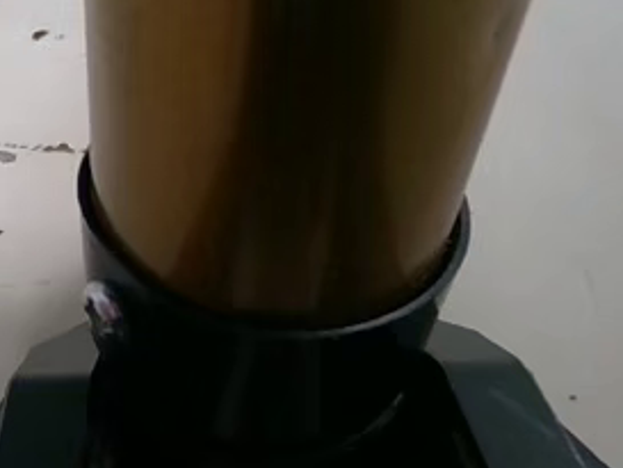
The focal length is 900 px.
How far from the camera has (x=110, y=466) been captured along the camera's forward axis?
76 mm

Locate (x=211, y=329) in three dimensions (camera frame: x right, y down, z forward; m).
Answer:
(-0.007, 0.007, 0.066)

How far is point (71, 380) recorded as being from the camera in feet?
0.242

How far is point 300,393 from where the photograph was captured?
70mm

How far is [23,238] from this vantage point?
0.110 meters

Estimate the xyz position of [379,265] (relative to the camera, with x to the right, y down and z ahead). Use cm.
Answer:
(0.5, 0.2, 6.5)

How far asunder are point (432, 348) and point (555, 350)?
0.030m

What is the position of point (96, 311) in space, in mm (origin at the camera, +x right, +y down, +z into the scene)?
(-18, 7, 74)

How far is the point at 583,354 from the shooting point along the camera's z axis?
0.107m

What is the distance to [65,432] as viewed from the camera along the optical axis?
0.221 feet

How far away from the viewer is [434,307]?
0.074 m

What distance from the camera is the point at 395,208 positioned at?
0.205 ft

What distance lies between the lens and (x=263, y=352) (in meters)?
0.067
